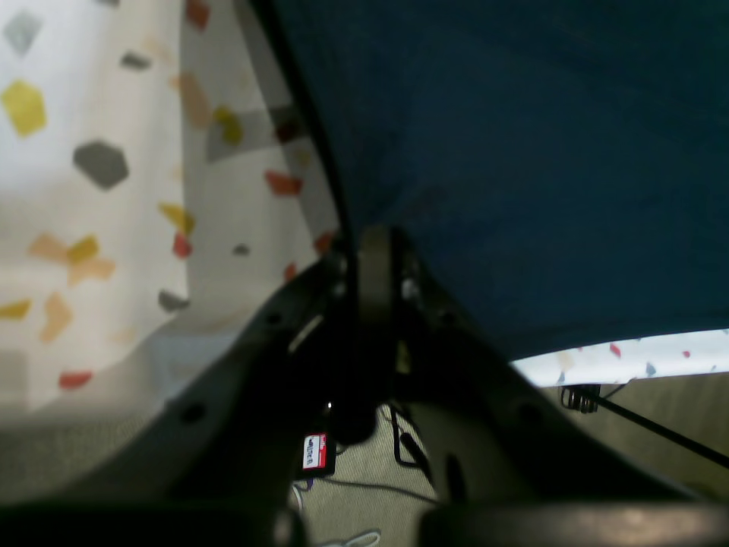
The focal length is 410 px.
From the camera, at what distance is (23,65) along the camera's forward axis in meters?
0.119

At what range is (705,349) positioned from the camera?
24.7cm

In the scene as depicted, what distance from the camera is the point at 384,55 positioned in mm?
154

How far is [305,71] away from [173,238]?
0.075 m

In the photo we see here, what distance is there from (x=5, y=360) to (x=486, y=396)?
0.134 meters

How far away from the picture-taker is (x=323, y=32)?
0.149m

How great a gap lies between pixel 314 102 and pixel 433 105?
47 millimetres

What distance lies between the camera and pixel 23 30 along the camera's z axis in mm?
118

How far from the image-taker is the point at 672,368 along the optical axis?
0.233 metres

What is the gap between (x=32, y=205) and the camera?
4.87 inches

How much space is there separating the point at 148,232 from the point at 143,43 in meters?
0.059

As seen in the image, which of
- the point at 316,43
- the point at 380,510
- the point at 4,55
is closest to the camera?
the point at 4,55

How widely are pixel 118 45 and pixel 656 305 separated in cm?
27.0

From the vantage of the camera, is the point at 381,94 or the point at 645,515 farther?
the point at 381,94

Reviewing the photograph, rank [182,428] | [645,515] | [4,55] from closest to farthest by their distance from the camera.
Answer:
[645,515] < [182,428] < [4,55]

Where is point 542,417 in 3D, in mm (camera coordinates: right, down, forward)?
(27, 22, 63)

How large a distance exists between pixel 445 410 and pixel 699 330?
0.790 feet

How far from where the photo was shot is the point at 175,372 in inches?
5.31

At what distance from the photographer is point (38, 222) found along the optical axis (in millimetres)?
124

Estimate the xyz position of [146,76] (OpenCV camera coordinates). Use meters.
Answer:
(-0.070, -0.063, 0.132)

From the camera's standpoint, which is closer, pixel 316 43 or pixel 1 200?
pixel 1 200

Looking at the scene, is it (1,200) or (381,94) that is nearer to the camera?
(1,200)

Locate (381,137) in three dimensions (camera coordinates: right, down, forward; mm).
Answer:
(7, -52, 159)
